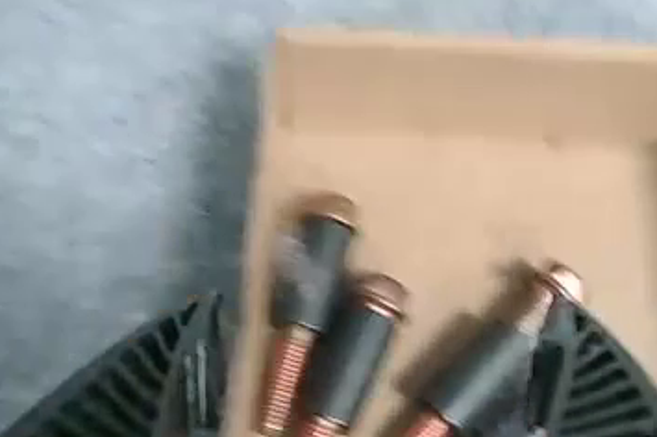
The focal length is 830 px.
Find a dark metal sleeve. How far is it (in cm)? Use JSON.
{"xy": [315, 263], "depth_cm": 24.0}
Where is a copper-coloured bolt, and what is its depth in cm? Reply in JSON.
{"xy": [319, 430], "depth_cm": 22.9}
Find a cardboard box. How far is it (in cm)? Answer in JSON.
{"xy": [656, 169], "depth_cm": 27.4}
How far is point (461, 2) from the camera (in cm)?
31.1
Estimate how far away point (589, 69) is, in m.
0.242
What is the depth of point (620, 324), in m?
0.251
